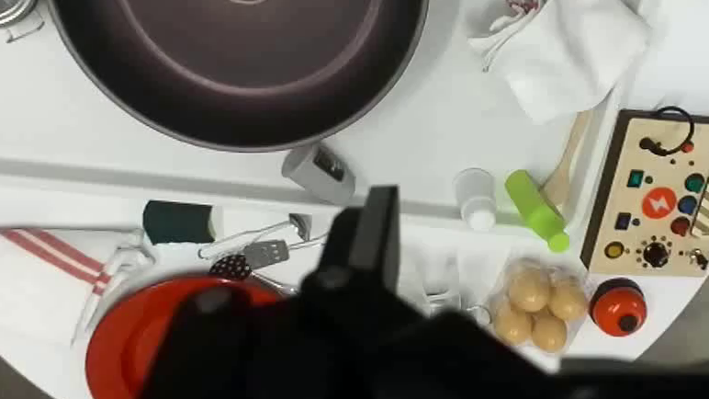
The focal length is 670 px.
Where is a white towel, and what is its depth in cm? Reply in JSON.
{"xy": [564, 46], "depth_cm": 62.6}
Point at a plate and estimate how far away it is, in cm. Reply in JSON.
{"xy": [135, 324], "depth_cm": 73.3}
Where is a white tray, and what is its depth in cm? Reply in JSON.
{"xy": [21, 124], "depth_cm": 64.4}
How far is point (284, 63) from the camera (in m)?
0.648
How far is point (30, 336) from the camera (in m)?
0.741
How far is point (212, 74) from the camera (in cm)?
64.1
